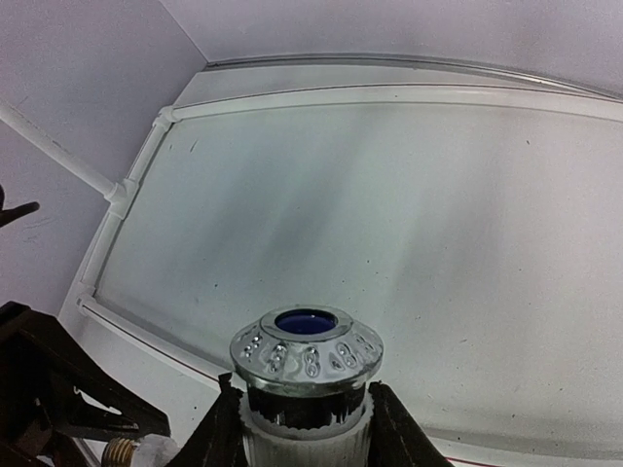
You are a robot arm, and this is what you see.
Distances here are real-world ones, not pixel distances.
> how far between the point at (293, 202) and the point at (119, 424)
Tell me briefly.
I get 31.6 centimeters.
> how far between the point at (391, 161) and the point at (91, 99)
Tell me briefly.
I get 55.7 centimeters.
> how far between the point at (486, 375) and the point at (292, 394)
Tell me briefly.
I get 25.6 centimeters.
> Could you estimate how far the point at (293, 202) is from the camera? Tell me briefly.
About 40.4 centimeters from the camera.
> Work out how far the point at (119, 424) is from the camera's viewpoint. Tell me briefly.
About 12.4 centimeters from the camera.
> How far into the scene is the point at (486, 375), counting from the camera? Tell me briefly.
Roughly 24.6 centimeters from the viewpoint.
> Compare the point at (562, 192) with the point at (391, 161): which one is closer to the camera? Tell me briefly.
The point at (562, 192), it seems.
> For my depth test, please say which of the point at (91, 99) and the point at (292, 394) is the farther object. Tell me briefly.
Looks like the point at (91, 99).
